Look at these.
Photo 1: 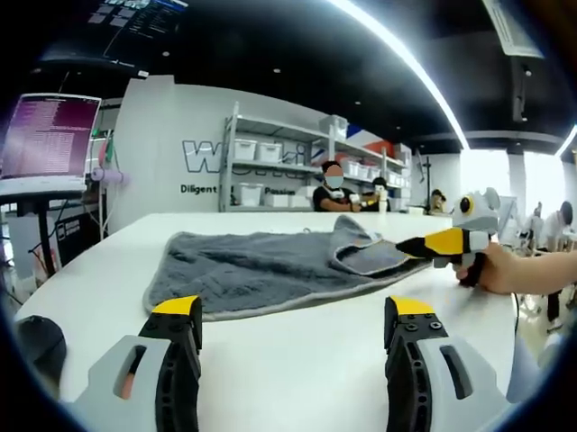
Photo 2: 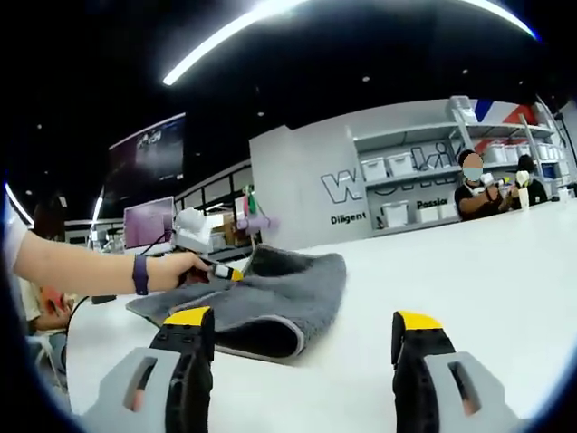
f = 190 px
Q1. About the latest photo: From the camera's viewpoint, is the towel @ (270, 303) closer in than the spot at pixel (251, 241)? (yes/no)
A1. yes

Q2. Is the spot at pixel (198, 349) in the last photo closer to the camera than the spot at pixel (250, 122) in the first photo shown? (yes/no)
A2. yes

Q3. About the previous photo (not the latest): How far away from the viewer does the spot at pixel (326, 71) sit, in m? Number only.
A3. 2.2

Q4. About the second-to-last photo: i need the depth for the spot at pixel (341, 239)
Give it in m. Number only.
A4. 0.4

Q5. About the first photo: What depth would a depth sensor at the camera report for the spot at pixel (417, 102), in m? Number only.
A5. 2.6

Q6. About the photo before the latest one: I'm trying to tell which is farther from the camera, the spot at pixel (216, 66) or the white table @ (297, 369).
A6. spot at pixel (216, 66)

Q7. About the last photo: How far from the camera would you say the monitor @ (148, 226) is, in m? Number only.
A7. 0.8

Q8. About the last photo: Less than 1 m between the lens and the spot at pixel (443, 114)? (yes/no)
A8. no

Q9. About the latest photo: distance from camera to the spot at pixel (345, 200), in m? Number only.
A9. 2.7

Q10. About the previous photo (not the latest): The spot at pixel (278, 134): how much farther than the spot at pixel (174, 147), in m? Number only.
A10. 0.6

